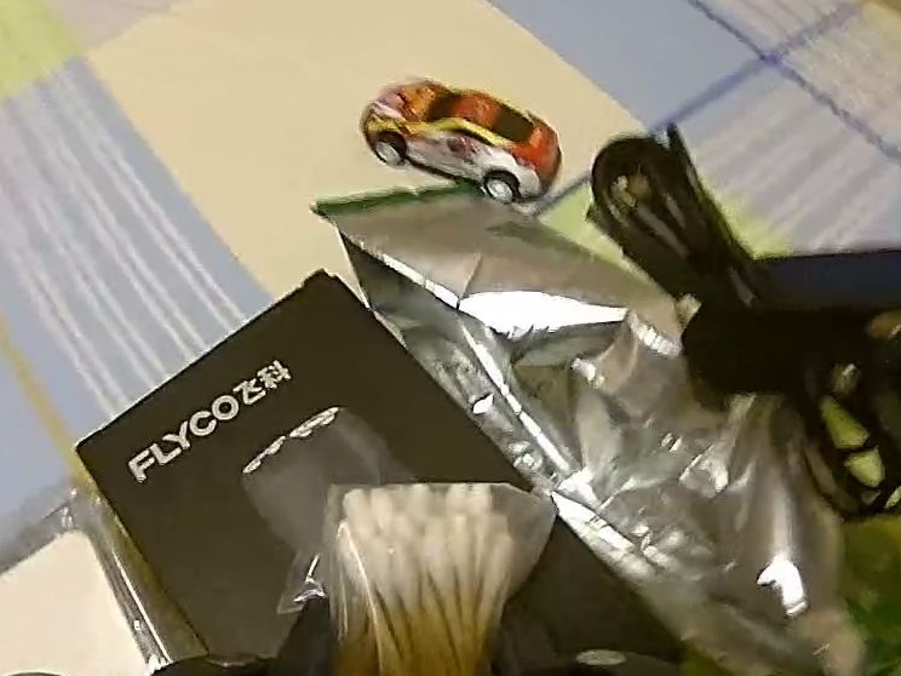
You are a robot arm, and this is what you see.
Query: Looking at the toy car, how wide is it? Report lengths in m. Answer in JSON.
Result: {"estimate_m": 0.031}
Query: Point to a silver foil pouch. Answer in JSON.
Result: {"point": [640, 434]}
